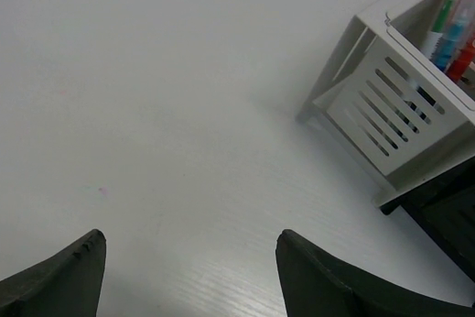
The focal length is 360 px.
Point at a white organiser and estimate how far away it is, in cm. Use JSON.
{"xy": [405, 137], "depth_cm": 25.6}
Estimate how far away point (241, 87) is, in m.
0.35
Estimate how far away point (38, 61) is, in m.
0.35
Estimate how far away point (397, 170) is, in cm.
28.2
